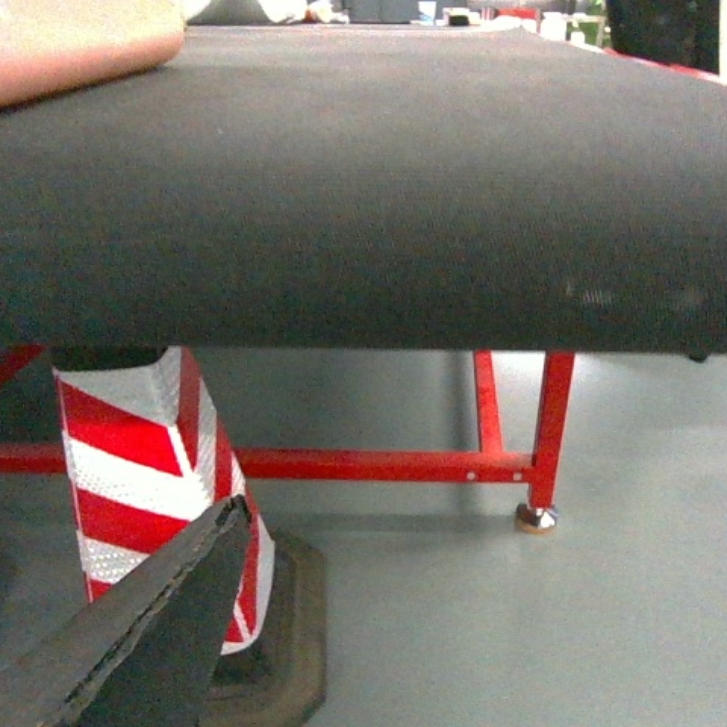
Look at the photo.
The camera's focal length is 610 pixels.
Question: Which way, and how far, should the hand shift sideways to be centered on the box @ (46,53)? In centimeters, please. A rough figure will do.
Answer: left 20

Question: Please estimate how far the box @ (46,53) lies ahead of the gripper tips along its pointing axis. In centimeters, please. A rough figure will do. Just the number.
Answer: 25

